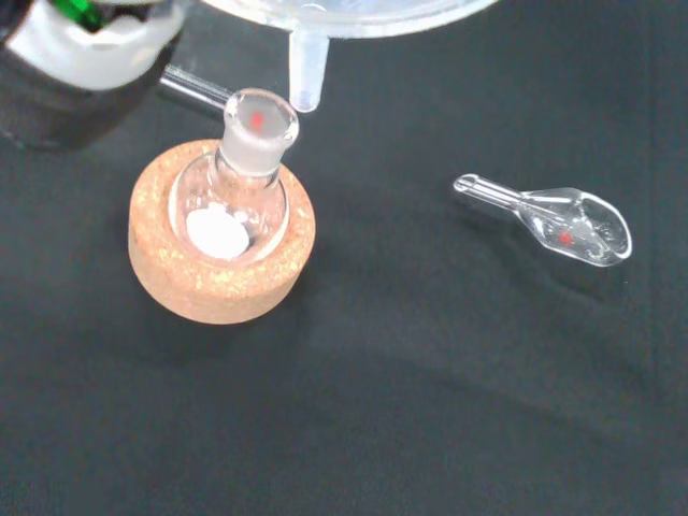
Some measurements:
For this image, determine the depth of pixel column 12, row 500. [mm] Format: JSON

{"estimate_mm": 236}

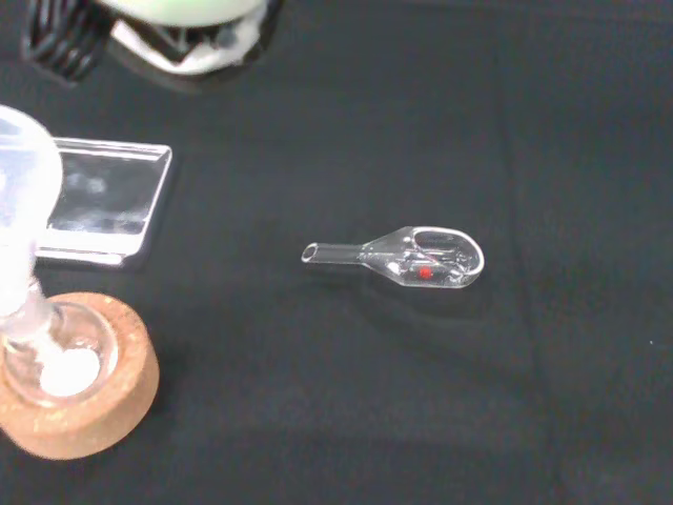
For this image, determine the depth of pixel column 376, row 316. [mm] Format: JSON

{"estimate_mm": 370}

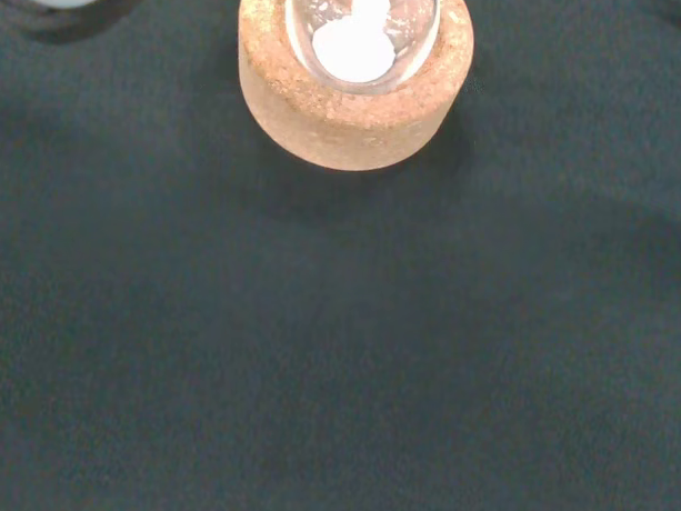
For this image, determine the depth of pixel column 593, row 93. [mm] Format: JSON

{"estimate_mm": 266}

